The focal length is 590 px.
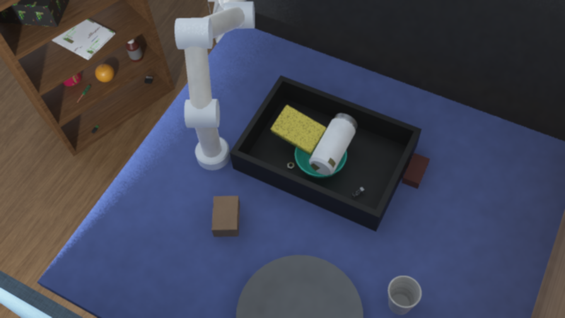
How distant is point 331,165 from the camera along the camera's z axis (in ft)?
4.407

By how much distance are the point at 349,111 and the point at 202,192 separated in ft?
1.351

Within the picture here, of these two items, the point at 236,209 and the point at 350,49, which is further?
the point at 350,49

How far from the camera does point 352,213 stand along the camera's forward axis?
1346 mm

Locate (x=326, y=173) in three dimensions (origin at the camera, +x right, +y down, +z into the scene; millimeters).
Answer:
(101, 33, 1371)

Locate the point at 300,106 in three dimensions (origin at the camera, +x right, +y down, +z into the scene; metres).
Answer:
(0.047, -0.136, 1.551)

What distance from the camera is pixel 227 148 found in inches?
57.34

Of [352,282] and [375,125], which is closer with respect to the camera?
[352,282]

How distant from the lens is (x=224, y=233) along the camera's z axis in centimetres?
135.3

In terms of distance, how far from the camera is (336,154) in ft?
4.447

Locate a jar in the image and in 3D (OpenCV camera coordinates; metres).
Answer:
(333,144), at (0.116, -0.034, 1.360)

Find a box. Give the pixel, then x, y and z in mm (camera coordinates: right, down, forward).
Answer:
[226, 216], at (-129, 132, 1354)

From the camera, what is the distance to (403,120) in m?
1.518

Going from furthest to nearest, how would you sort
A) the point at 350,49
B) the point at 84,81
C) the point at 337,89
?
the point at 84,81 → the point at 350,49 → the point at 337,89

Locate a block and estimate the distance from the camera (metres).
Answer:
[415,170], 1.412 metres

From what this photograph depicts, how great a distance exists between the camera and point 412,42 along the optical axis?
1.563m

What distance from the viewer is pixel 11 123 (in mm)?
2606

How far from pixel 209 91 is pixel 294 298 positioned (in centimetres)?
48.5

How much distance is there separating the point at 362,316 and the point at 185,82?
1.711 metres

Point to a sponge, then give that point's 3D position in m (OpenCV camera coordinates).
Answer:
(298,130), at (0.038, -0.069, 1.418)

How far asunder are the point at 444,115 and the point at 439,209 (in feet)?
0.892
